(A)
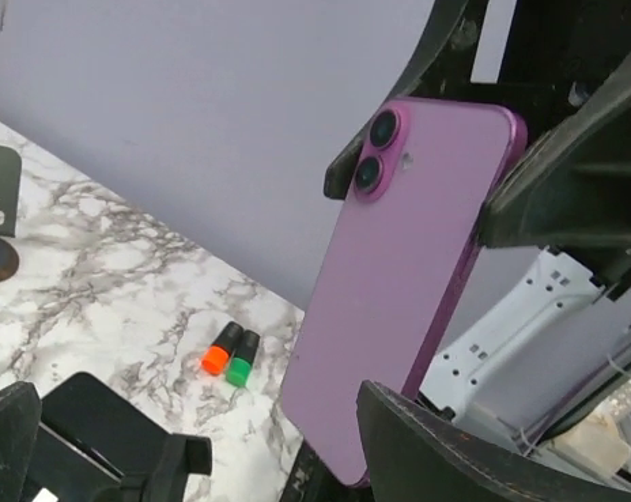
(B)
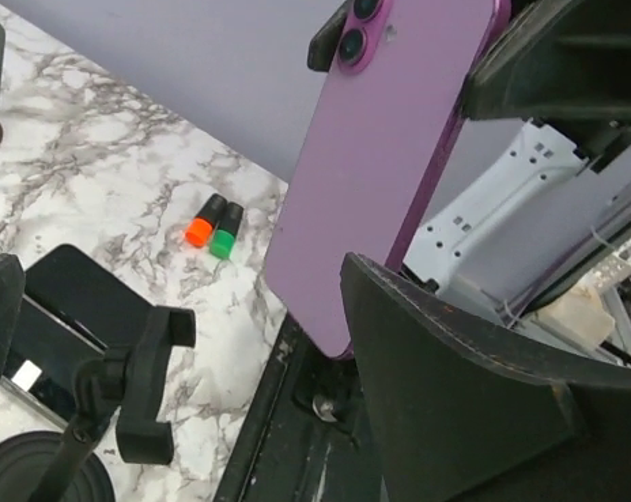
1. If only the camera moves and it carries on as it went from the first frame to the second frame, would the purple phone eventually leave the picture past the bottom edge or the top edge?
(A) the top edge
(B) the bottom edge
A
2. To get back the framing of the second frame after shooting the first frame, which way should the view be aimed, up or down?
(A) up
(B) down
B
